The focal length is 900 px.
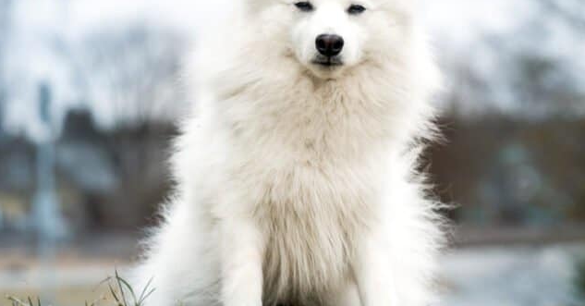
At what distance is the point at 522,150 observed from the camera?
29872 mm

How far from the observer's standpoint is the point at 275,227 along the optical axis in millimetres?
4405

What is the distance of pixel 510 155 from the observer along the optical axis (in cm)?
4439

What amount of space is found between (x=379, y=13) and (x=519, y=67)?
51.0 feet

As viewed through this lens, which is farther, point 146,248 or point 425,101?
point 146,248

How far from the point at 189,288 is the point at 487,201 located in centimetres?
4479

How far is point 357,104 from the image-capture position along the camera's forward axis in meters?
4.38

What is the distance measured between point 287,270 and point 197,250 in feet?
1.84

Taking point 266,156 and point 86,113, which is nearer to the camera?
point 266,156

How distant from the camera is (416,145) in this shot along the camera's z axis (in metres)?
4.98

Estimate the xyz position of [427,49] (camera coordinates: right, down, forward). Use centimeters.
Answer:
(71, -55, 471)

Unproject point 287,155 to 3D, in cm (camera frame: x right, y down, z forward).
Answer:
(-2, 1, 429)

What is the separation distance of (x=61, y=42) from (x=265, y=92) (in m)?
15.3

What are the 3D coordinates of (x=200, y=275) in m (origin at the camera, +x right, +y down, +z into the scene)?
(-0.49, 0.65, 4.82)

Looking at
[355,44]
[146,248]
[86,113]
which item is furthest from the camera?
[86,113]

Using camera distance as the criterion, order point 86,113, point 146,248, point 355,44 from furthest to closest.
point 86,113 > point 146,248 > point 355,44

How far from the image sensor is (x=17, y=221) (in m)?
50.2

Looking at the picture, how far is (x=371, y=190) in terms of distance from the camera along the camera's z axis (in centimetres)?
440

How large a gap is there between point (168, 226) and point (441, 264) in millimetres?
1738

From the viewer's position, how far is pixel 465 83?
40.2 metres

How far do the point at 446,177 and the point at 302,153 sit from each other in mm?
38489

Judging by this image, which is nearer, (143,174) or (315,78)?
(315,78)

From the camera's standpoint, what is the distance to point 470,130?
43.3 metres
